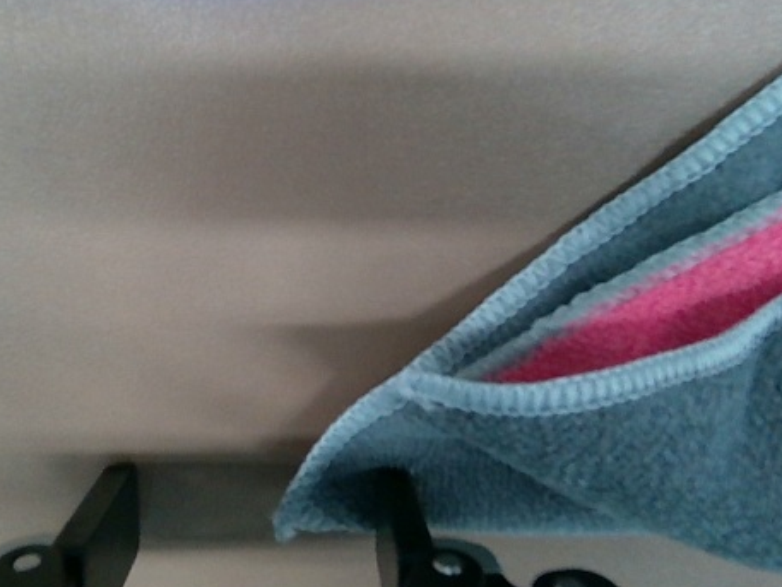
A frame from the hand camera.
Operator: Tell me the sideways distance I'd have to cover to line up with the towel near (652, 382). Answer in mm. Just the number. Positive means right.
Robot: 67
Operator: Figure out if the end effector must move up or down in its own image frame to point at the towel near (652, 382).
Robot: up
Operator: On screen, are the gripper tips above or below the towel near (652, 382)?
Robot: below
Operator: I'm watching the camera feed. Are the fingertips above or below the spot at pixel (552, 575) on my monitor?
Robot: above
